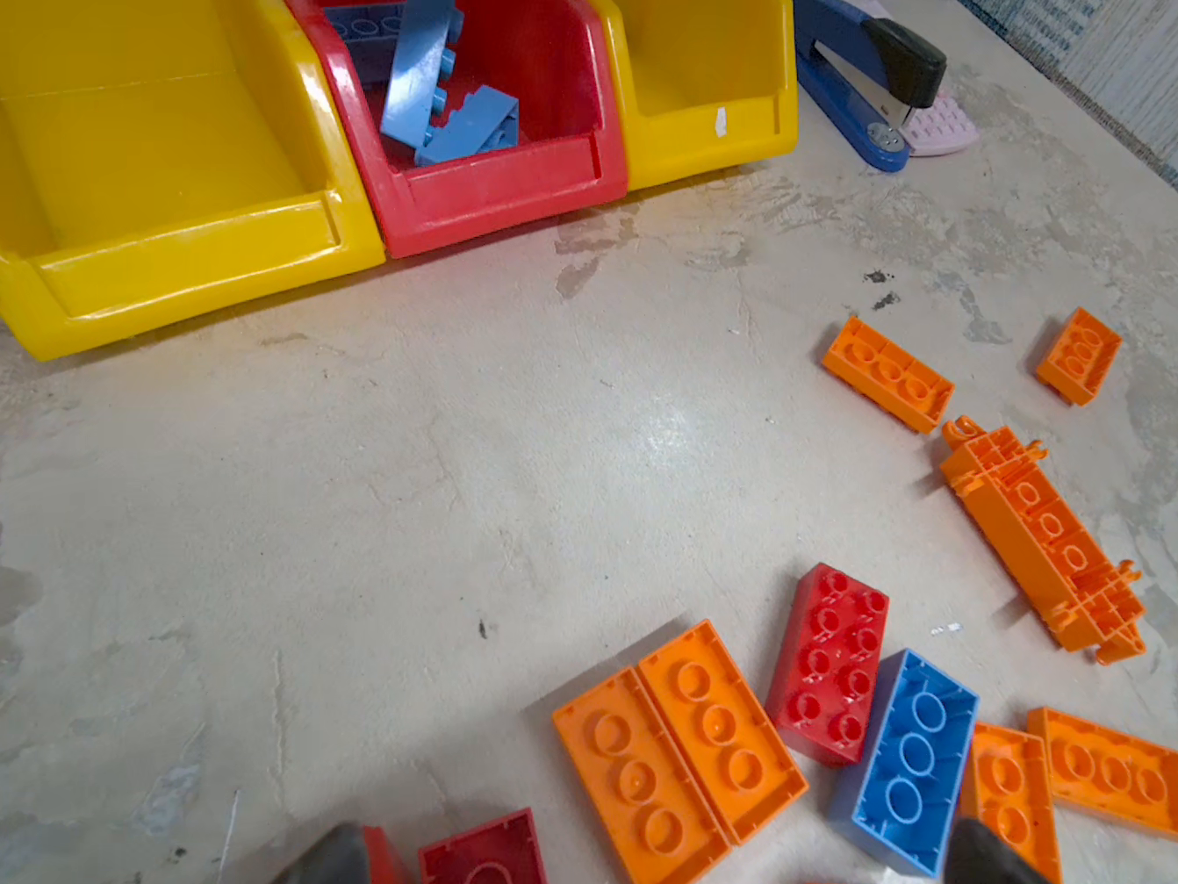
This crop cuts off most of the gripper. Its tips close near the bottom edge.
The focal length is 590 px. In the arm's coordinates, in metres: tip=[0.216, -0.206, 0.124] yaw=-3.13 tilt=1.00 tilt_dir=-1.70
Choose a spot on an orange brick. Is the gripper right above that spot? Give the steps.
Orange brick: pixel (632, 770)
Going straight down, the gripper lands at: (577, 859)
Error right in the image ≈ 0.016 m
Error up in the image ≈ 0.024 m
Image right, in the arm's axes = (cos(yaw), sin(yaw)) = (cos(-3.13), sin(-3.13)) = (-1.000, -0.012)
Image up, in the arm's axes = (-sin(yaw), cos(yaw)) = (0.012, -1.000)
Move = error right × image right + error up × image up = 0.016 × (-1.000, -0.012) + 0.024 × (0.012, -1.000) = (-0.016, -0.024) m
Goal = tip + move = (0.216, -0.206) + (-0.016, -0.024) = (0.200, -0.230) m
Distance to move = √((-0.016)² + (-0.024)²) = 0.029 m
Lined up (within 0.02 m)? 0.029 ≥ 0.02, so no
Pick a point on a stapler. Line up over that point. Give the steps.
Stapler: pixel (901, 63)
Going straight down, the gripper lands at: (577, 859)
Error right in the image ≈ 0.176 m
Error up in the image ≈ 0.404 m
Image right, in the arm's axes = (cos(yaw), sin(yaw)) = (cos(-3.13), sin(-3.13)) = (-1.000, -0.012)
Image up, in the arm's axes = (-sin(yaw), cos(yaw)) = (0.012, -1.000)
Move = error right × image right + error up × image up = 0.176 × (-1.000, -0.012) + 0.404 × (0.012, -1.000) = (-0.171, -0.406) m
Goal = tip + move = (0.216, -0.206) + (-0.171, -0.406) = (0.045, -0.612) m
Distance to move = √((-0.171)² + (-0.406)²) = 0.441 m
Lined up already (within 0.02 m)? 0.441 ≥ 0.02, so no
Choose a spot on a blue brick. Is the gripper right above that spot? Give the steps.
Blue brick: pixel (895, 792)
Going straight down, the gripper lands at: (577, 859)
Error right in the image ≈ 0.110 m
Error up in the image ≈ 0.018 m
Image right, in the arm's axes = (cos(yaw), sin(yaw)) = (cos(-3.13), sin(-3.13)) = (-1.000, -0.012)
Image up, in the arm's axes = (-sin(yaw), cos(yaw)) = (0.012, -1.000)
Move = error right × image right + error up × image up = 0.110 × (-1.000, -0.012) + 0.018 × (0.012, -1.000) = (-0.110, -0.019) m
Goal = tip + move = (0.216, -0.206) + (-0.110, -0.019) = (0.106, -0.225) m
Distance to move = √((-0.110)² + (-0.019)²) = 0.112 m
Lined up (within 0.02 m)? 0.112 ≥ 0.02, so no
